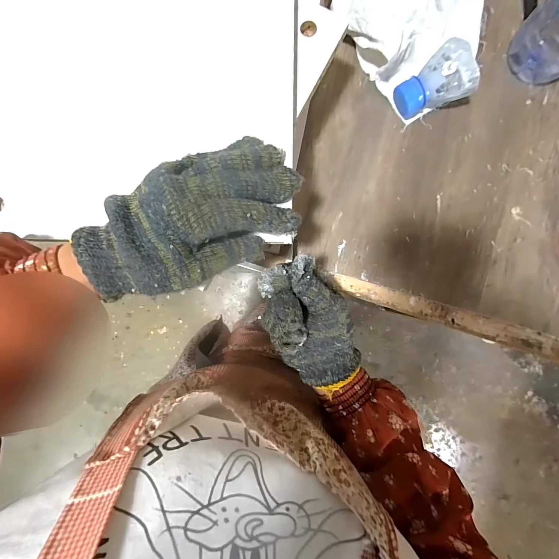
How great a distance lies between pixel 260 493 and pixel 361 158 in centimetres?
32.1

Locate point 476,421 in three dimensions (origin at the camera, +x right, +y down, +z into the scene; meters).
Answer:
(0.766, 0.553, 1.116)

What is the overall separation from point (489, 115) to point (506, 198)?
0.314 feet

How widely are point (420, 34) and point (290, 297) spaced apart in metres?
0.311

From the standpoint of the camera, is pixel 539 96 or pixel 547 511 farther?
pixel 547 511

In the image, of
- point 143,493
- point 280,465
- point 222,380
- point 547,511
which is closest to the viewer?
point 143,493

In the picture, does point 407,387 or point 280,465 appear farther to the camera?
point 407,387

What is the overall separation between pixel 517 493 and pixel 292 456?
4.759ft

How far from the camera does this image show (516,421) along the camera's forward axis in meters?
1.096

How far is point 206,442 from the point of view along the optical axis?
18.5 cm

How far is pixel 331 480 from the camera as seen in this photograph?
18.1 centimetres

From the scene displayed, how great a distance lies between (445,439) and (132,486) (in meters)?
1.297

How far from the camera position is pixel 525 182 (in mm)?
318

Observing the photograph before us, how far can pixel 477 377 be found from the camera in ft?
3.666

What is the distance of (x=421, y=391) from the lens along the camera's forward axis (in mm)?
1116

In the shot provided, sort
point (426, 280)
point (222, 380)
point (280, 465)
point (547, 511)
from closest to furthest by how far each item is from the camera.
point (280, 465)
point (222, 380)
point (426, 280)
point (547, 511)

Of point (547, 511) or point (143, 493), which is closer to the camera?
point (143, 493)

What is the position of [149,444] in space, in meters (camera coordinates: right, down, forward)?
(-0.080, 0.102, 0.176)

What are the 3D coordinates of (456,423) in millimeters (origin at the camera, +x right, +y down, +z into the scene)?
(690, 561, 1121)

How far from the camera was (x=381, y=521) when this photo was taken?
18.0cm

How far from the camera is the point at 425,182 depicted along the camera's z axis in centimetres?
31.8

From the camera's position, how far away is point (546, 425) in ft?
3.544

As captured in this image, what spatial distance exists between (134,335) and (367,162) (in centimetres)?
113.5
